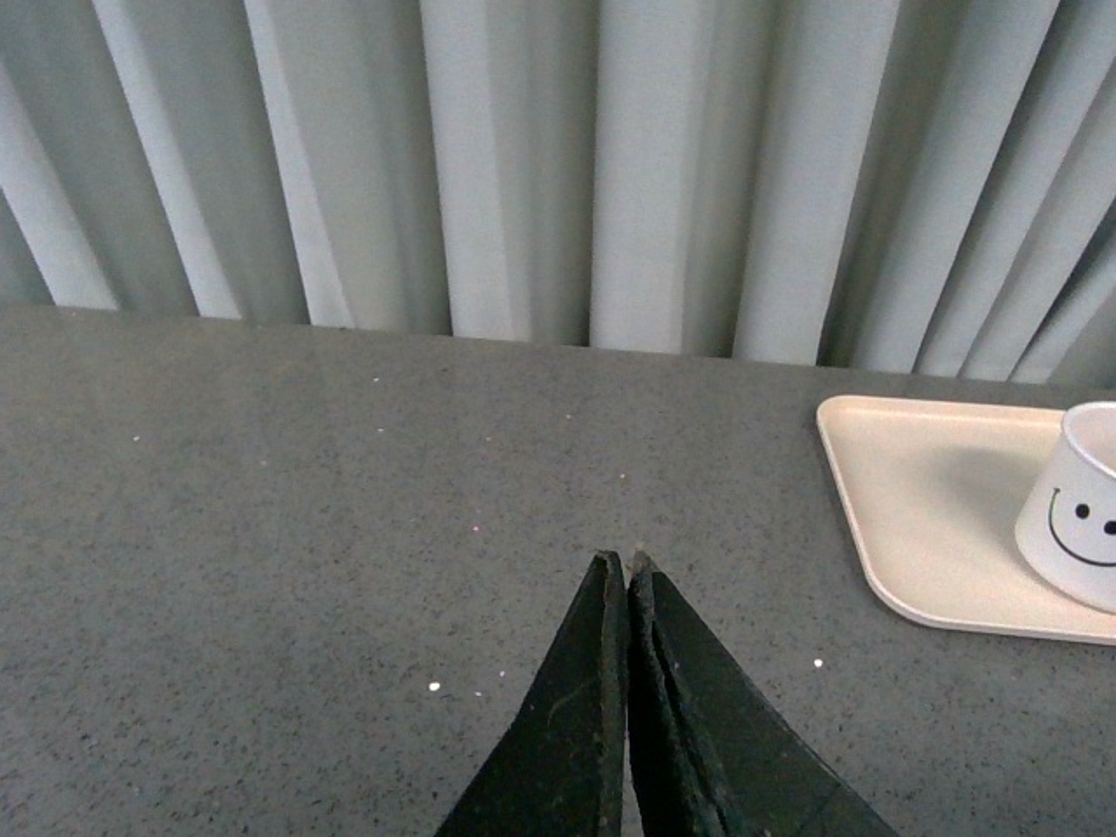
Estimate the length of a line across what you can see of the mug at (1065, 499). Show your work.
Physical size ≈ 9.9 cm
Opposite edges: (1065, 414), (1065, 592)
Apparent size = 592 - 414 = 178 px
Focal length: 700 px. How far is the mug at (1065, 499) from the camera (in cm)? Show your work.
Depth = focal length · physical size / apparent size = 700 · 9.9 / 178 = 38.9 cm
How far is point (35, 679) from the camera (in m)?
0.332
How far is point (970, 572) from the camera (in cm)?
40.2
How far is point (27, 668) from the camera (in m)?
0.337
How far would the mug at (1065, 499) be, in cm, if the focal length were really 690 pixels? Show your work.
Depth = focal length · physical size / apparent size = 690 · 9.9 / 178 = 38.4 cm
